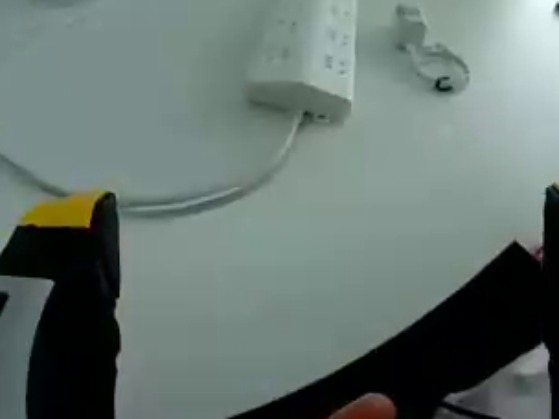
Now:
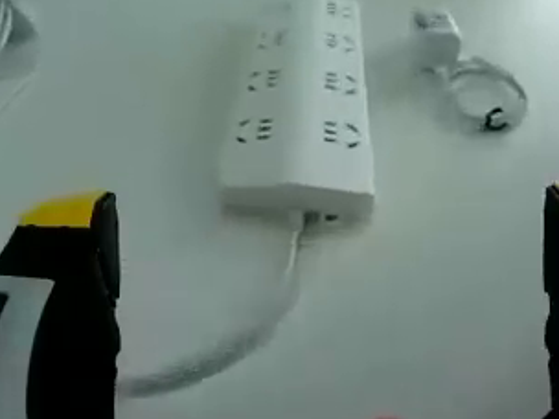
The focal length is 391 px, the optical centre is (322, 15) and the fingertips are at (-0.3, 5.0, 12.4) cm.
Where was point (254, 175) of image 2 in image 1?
[275, 76]
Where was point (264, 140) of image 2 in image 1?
[283, 59]
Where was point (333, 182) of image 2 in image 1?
[328, 89]
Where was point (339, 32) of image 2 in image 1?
[341, 7]
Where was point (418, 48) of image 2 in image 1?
[395, 30]
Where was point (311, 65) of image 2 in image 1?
[320, 21]
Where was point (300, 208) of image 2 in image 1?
[301, 108]
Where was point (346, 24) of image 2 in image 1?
[347, 4]
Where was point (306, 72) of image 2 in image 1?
[316, 24]
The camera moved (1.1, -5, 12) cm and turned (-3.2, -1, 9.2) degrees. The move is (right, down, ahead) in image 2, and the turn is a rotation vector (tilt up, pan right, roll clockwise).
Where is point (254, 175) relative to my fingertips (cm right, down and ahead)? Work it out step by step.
Match in image 1: (275, 76)
Lens distortion: too large to triangulate
Estimated depth ≈ 20.0 cm
Right of the camera ≈ -3.7 cm
Down from the camera ≈ 8.8 cm
Offset = (right, down, depth) − fingertips = (-3.7, 8.8, 20.0) − (-0.3, 5.0, 12.4) = (-3.4, 3.8, 7.6) cm
Between the fingers? no
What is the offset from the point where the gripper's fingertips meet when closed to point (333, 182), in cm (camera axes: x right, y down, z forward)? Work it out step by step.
Match in image 1: (328, 89)
Lens distortion: too large to triangulate
Estimated depth ≈ 19.9 cm
Right of the camera ≈ 0.6 cm
Down from the camera ≈ 9.1 cm
Offset = (right, down, depth) − fingertips = (0.6, 9.1, 19.9) − (-0.3, 5.0, 12.4) = (0.9, 4.1, 7.5) cm
Between the fingers? no
